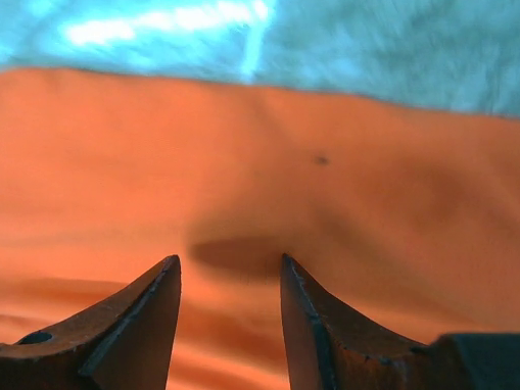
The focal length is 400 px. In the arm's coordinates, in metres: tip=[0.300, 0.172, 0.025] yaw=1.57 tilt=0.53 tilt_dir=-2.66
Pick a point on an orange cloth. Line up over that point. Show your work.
Orange cloth: at (56, 181)
Spot straight below the gripper: (241, 247)
Gap right in the image ≈ -0.080 m
Gap up in the image ≈ 0.023 m
Image right, in the arm's axes = (cos(yaw), sin(yaw)) = (cos(1.57), sin(1.57)) = (0.001, 1.000)
Image up, in the arm's axes = (-sin(yaw), cos(yaw)) = (-1.000, 0.001)
Move = gap right · image right + gap up · image up = -0.080 · (0.001, 1.000) + 0.023 · (-1.000, 0.001) = (-0.023, -0.080) m
New position = tip + move = (0.300, 0.172) + (-0.023, -0.080) = (0.277, 0.092) m
Distance to move = √((-0.023)² + (-0.080)²) = 0.083 m
Lined up to begin with (within 0.02 m)? 0.083 ≥ 0.02, so no
